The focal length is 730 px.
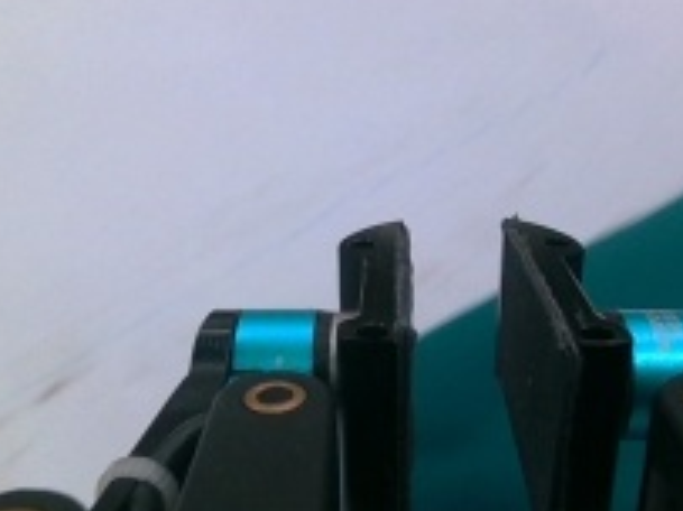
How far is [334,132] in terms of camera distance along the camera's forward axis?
242 millimetres

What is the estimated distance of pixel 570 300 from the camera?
86 millimetres

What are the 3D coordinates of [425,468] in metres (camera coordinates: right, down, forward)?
(0.018, 0.045, 0.151)

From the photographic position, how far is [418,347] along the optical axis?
17.5 cm

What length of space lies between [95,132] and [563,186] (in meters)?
0.150

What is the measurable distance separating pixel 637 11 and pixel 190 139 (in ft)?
0.649

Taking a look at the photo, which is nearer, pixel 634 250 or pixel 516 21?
pixel 634 250

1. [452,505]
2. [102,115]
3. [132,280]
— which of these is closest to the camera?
[452,505]

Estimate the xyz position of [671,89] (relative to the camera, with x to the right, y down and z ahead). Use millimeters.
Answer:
(121, -61, 262)

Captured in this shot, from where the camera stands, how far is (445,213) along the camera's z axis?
213mm

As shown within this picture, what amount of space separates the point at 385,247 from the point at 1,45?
23.8 cm

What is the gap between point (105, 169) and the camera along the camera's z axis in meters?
0.228

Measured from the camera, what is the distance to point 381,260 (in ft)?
0.319

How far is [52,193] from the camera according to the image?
0.220 meters

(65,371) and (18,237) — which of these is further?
(18,237)

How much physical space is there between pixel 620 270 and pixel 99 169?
15.6cm

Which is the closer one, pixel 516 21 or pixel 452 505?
pixel 452 505

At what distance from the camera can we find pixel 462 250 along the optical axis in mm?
202

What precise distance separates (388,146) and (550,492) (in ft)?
0.547

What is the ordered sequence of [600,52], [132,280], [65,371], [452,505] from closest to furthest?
1. [452,505]
2. [65,371]
3. [132,280]
4. [600,52]

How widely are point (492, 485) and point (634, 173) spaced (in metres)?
0.124

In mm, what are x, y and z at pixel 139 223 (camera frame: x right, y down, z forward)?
(-56, -9, 211)

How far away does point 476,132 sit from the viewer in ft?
0.795
